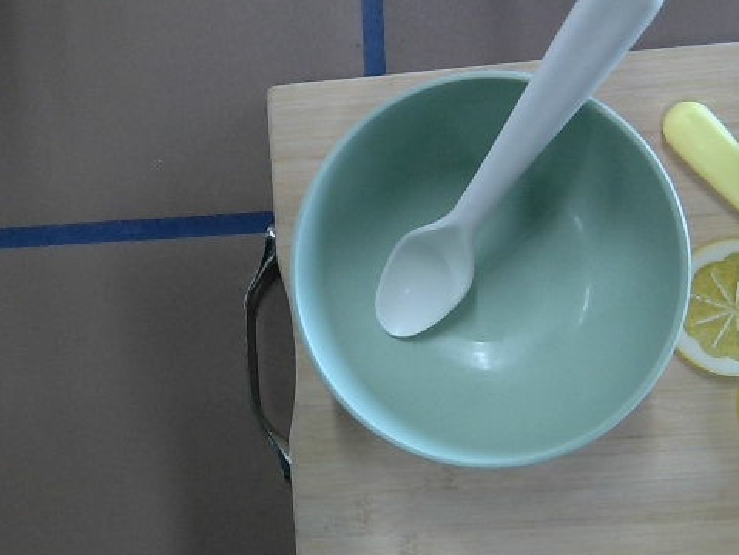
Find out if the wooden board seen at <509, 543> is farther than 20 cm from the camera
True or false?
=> true
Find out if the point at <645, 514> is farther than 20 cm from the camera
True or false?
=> true
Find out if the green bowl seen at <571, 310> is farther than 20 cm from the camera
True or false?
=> true
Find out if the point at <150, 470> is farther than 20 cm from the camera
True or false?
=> true
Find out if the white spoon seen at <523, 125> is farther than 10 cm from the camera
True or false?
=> true
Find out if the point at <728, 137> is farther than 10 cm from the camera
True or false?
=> true
